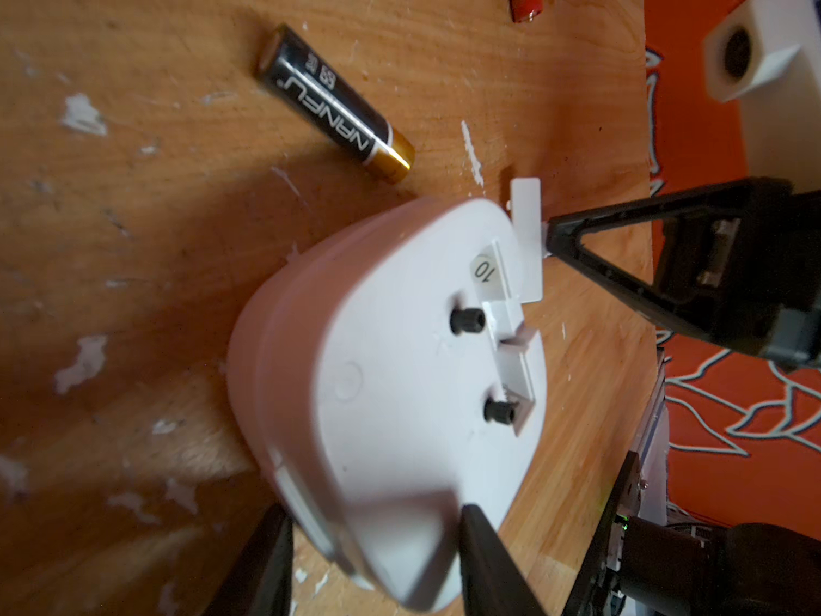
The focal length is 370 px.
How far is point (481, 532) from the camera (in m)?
0.082
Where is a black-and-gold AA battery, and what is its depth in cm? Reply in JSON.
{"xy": [296, 73], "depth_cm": 8.8}
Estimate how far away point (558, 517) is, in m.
0.249
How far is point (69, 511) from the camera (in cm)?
7.1
